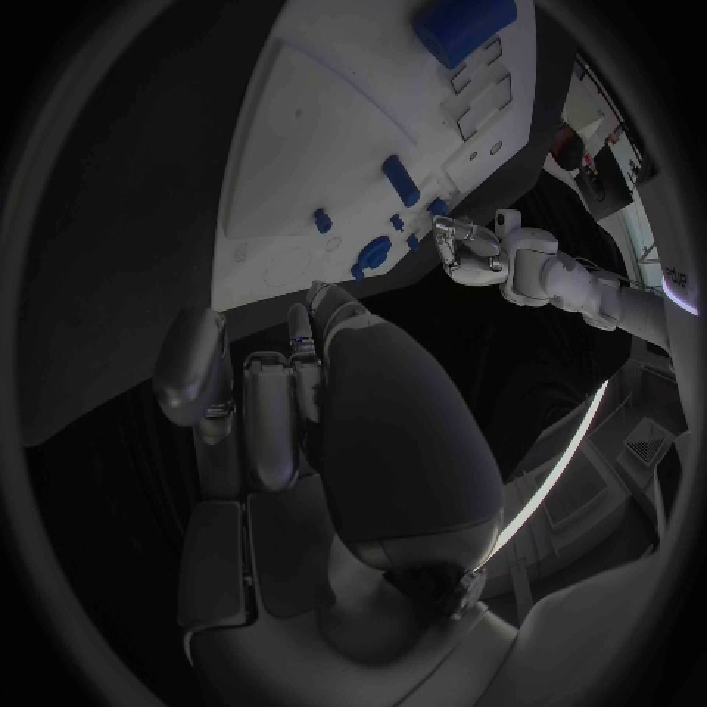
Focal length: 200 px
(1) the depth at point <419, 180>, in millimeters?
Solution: 198 millimeters.
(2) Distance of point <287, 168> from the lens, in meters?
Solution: 0.100 meters.
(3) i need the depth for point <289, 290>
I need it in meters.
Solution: 0.269 meters.
